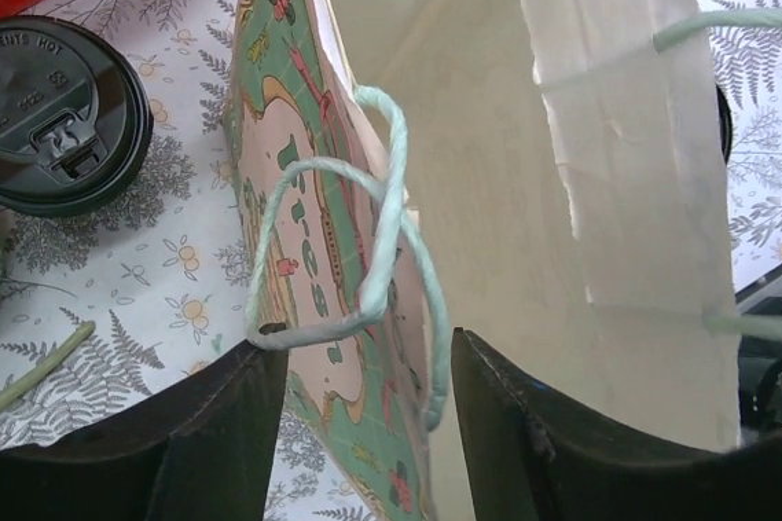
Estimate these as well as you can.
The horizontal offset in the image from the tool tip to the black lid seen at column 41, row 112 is 14.8 cm left.
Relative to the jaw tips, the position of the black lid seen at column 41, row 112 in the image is higher.
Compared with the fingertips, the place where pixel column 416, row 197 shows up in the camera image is higher.
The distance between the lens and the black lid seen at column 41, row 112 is 23.8 cm.
